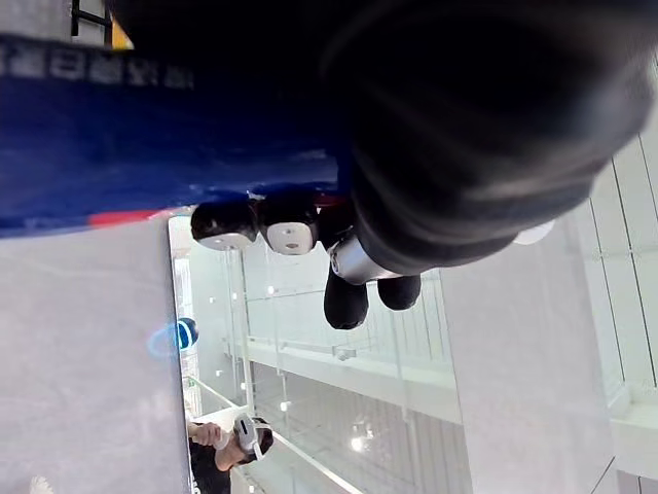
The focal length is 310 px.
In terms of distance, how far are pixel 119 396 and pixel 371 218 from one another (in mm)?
377

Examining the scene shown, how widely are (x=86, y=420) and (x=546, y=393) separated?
1058 mm

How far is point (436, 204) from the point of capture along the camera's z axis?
6.2cm

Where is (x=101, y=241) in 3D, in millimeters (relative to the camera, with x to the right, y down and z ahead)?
(-254, -20, 334)

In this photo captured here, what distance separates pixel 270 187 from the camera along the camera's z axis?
7.4cm

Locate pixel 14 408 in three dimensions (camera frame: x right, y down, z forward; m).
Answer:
(-0.293, 0.134, 0.277)

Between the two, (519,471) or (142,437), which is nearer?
(142,437)

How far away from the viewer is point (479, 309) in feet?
2.532

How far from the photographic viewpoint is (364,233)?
3.13 inches

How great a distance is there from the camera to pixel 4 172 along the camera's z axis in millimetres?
56

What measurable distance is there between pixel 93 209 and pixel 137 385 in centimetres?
34.7

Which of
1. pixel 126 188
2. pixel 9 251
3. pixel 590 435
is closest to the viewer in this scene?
pixel 126 188

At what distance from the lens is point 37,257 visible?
301mm

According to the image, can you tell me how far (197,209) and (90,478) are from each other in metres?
0.380

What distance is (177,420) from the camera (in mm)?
354

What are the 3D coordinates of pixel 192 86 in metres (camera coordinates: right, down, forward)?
(-0.029, -0.034, 0.061)

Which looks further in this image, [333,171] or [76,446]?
[76,446]

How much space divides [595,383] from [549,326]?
44.0 centimetres

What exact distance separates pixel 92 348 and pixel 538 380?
1.019 meters

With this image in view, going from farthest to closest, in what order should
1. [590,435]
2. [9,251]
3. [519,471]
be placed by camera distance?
[590,435]
[519,471]
[9,251]

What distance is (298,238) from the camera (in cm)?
9.0

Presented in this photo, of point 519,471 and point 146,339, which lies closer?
point 146,339

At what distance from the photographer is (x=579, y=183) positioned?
0.063 metres
